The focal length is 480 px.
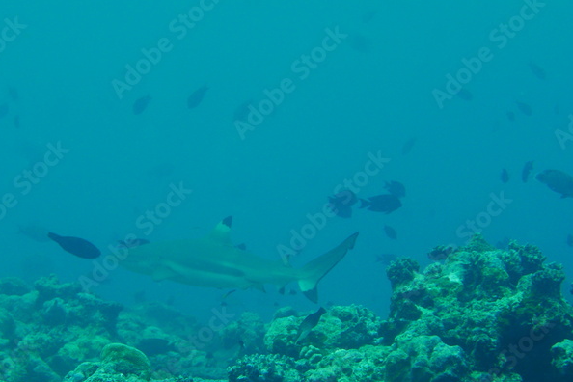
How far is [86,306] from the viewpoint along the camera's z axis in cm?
1352

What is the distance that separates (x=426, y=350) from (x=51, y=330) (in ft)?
33.9

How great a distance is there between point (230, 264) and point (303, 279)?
6.68ft

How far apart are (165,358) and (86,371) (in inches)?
232

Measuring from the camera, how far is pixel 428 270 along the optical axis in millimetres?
9214

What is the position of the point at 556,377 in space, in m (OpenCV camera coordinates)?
(3.13, 2.23, 5.93)

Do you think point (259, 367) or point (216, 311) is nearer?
point (259, 367)

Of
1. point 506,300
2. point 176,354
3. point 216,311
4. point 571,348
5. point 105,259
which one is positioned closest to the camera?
point 571,348

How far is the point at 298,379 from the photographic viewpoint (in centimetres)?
626

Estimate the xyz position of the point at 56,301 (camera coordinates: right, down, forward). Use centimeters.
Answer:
(-676, 325, 1310)

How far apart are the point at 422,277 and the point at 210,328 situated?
12.3 meters

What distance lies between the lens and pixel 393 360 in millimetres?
6441

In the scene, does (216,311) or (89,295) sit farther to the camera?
(216,311)

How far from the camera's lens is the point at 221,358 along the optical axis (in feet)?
42.7

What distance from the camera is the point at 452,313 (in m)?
7.59

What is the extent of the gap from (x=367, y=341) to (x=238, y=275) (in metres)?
3.13

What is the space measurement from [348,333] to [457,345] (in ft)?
7.69

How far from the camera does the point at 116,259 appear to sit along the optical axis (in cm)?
1072

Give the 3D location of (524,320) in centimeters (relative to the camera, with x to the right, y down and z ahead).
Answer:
(299, 169, 644)

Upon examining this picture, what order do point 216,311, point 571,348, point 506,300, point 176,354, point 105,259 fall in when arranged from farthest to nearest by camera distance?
point 216,311
point 176,354
point 105,259
point 506,300
point 571,348

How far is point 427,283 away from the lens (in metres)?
8.61

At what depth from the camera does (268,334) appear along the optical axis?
8.55 meters
